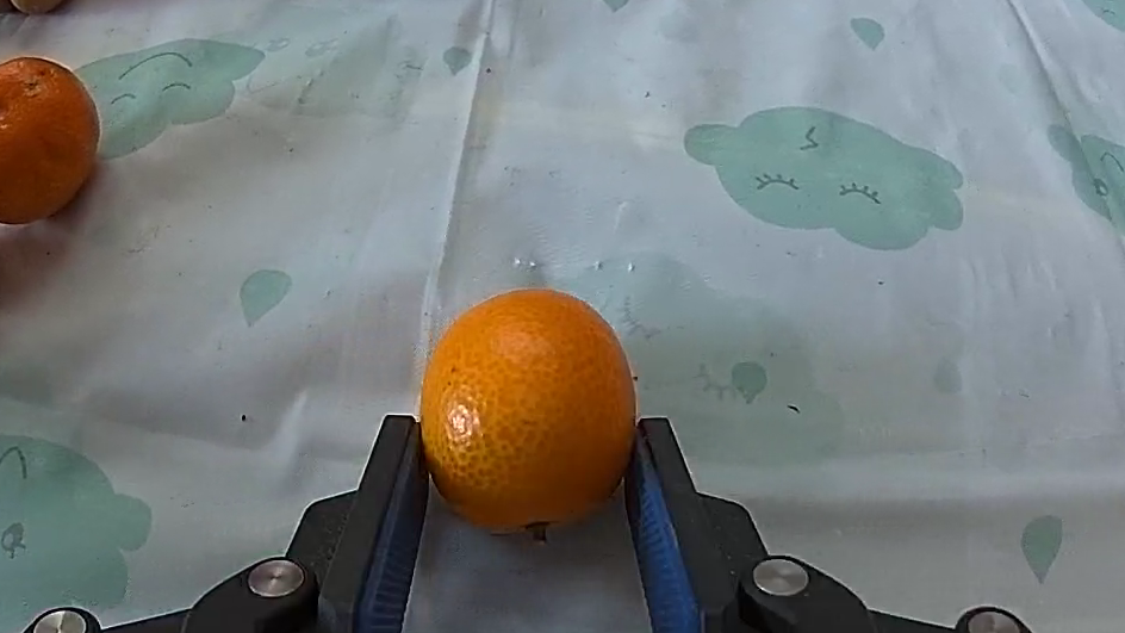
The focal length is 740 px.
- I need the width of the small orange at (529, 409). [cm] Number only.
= 3.4
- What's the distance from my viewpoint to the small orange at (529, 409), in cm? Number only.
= 10.5
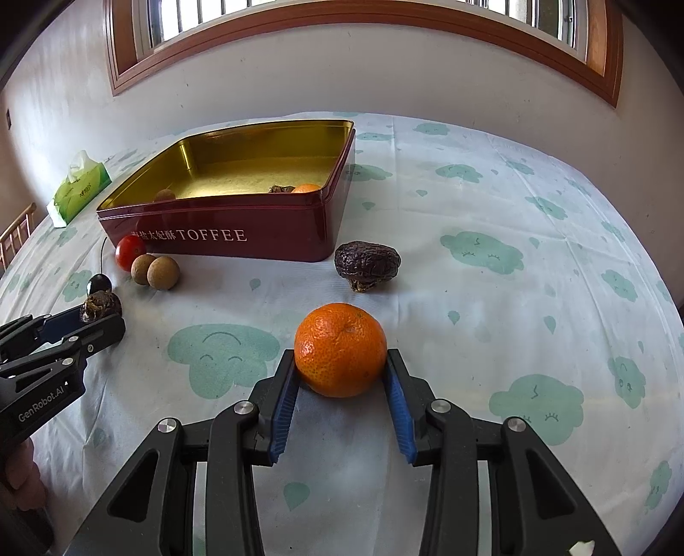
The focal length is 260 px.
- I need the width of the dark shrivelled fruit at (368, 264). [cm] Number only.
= 3.5
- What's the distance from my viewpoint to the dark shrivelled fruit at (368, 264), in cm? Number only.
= 13.8
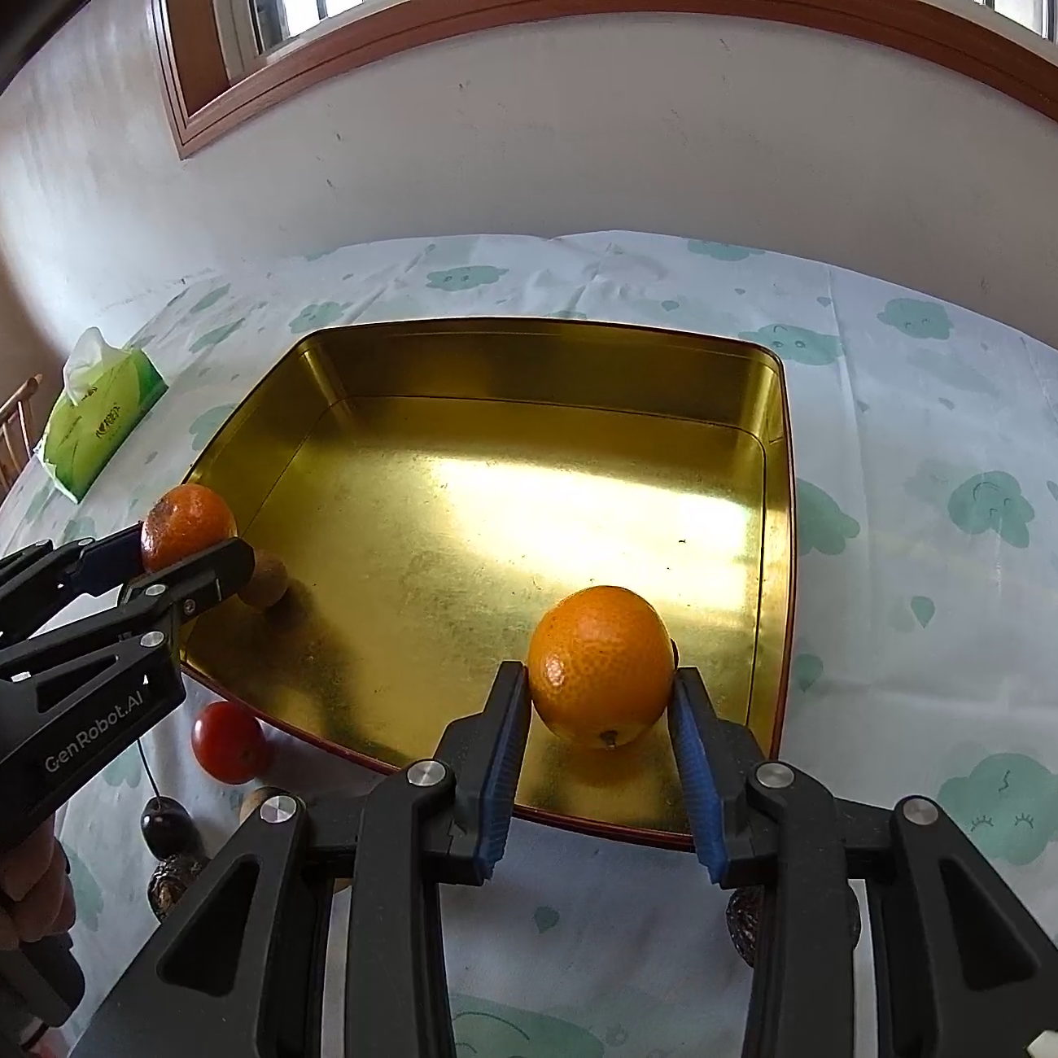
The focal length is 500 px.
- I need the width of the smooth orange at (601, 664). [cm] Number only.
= 3.4
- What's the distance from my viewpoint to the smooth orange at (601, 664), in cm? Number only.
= 10.4
